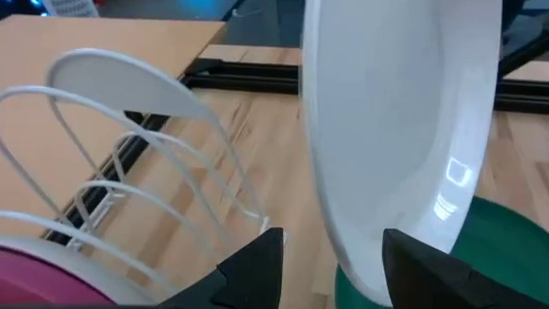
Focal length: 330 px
lateral gap from the fingertips to the white plate at (399, 61) - Right by 1.7 in
the green plate at (510, 250) above/below tool axis (wrist cam) - Down by 5.3 in
left or right from the fingertips to the green plate at (510, 250) - Right
gripper-frame vertical shift to the white plate at (399, 61) - Up by 2.3 in
the green plate at (510, 250) ahead of fingertips along the approach axis - 8.7 in
fingertip plane to the white plate at (399, 61) - 3.8 in
